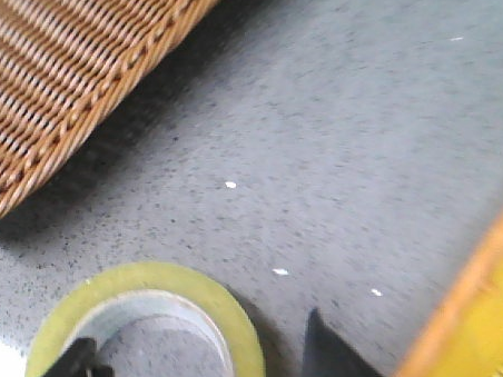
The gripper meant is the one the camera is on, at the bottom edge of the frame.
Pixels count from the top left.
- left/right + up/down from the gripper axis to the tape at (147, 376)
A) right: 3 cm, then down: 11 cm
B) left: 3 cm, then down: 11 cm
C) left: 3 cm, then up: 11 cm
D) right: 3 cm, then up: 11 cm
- B
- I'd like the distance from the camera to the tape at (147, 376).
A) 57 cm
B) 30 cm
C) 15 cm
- B
